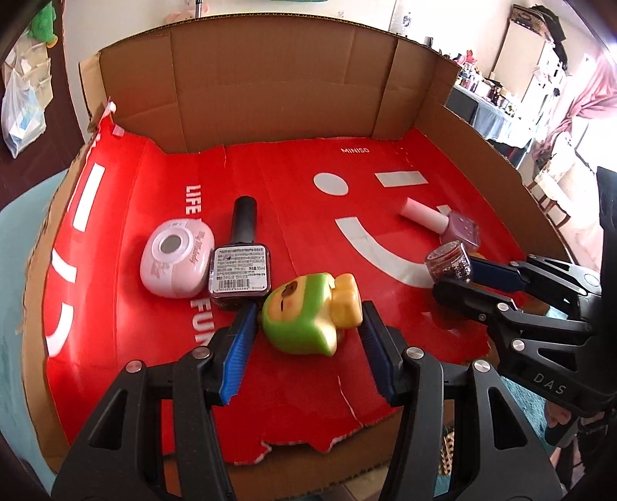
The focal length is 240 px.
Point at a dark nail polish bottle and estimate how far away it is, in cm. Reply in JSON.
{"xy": [238, 277], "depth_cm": 12.0}
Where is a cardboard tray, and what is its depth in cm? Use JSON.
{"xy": [193, 86], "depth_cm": 15.7}
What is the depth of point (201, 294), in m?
0.13
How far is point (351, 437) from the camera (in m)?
0.08
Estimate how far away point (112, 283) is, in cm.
10.7
